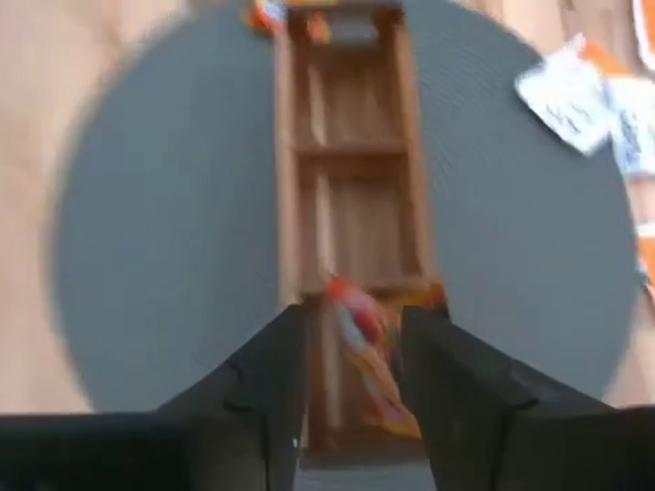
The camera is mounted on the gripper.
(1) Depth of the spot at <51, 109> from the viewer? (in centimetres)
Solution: The camera is 29.1 centimetres from the spot at <51, 109>.
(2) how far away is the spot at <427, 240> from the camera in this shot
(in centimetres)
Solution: About 23.3 centimetres from the camera.
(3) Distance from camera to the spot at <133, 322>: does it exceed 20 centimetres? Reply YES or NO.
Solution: YES
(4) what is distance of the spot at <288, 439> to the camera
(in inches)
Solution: Estimated at 2.9 inches.
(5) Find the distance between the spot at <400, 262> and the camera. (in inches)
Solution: It's roughly 10.7 inches from the lens.
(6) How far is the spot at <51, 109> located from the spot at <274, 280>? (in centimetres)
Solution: That's roughly 19.2 centimetres.
